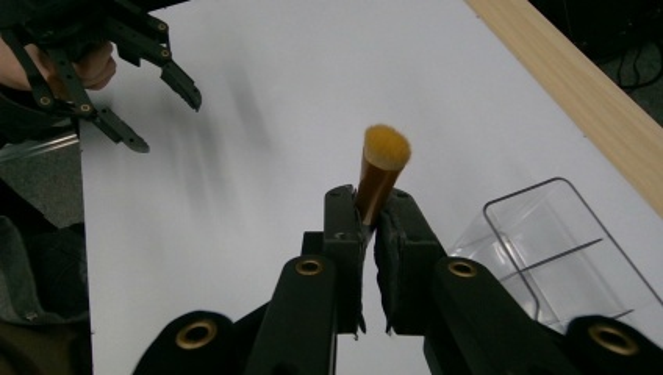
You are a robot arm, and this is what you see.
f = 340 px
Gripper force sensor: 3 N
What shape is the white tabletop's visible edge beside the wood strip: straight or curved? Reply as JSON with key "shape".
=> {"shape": "straight"}
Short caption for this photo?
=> Robot gripper holding a small brush
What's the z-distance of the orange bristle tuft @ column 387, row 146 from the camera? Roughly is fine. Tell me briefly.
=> 7 centimeters from the camera.
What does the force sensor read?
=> 3 N
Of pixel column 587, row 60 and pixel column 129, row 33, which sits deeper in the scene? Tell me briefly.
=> Probably pixel column 587, row 60.
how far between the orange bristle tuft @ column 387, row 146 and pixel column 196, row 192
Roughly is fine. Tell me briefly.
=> Straight line: 31 centimeters.
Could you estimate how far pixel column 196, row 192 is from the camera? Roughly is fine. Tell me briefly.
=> 34 centimeters or so.
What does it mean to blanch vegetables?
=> Boil briefly, then cool in ice water
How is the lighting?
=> The lighting is fairly dim, with soft shadows on the white surface.
